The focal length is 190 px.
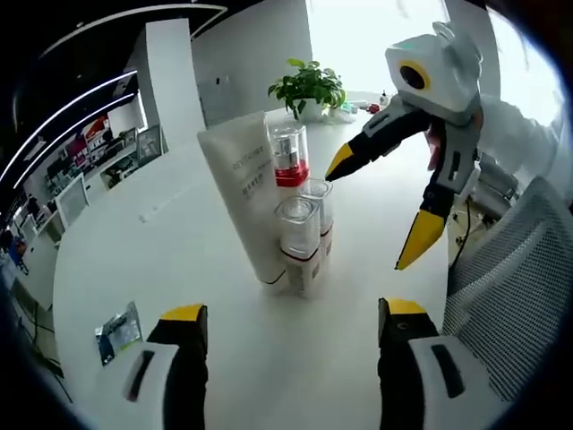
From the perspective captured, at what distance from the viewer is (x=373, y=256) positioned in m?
0.234

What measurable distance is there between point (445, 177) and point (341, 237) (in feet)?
0.605

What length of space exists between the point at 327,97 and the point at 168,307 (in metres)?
0.976

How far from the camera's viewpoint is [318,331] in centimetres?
17.0

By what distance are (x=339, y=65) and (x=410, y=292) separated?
97.84 inches

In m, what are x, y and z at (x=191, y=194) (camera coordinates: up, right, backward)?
(0.050, -0.242, -0.418)

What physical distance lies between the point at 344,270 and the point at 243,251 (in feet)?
0.473

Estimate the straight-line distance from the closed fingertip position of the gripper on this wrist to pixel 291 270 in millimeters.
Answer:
45

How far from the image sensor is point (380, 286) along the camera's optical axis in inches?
7.84

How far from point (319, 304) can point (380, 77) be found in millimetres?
2399

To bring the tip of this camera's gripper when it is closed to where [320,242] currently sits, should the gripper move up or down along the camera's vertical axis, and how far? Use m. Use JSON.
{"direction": "up", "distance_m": 0.025}

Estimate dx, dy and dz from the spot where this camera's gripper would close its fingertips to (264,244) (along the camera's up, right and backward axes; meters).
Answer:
(0.027, -0.018, -0.029)

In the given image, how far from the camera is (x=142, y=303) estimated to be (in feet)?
0.643

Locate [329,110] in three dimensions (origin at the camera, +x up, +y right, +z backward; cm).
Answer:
(56.1, 21.0, -89.0)

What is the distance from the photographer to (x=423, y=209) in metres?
0.107

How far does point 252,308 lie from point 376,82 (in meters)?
2.425

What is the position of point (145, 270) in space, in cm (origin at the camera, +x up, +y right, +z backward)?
(-9.5, -24.7, -24.4)

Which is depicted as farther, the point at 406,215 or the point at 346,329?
the point at 406,215

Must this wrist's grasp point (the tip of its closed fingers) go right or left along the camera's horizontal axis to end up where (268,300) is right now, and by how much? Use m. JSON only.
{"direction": "left", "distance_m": 0.023}

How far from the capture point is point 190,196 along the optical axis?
0.410 meters

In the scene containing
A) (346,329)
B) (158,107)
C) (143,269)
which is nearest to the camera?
(346,329)

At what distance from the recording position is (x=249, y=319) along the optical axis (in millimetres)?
185

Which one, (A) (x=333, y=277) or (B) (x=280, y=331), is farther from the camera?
(A) (x=333, y=277)

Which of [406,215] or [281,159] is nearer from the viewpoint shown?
[281,159]

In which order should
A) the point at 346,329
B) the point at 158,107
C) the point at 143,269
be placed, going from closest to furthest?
the point at 346,329
the point at 143,269
the point at 158,107

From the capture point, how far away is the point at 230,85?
8.110ft

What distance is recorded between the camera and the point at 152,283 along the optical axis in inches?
8.85
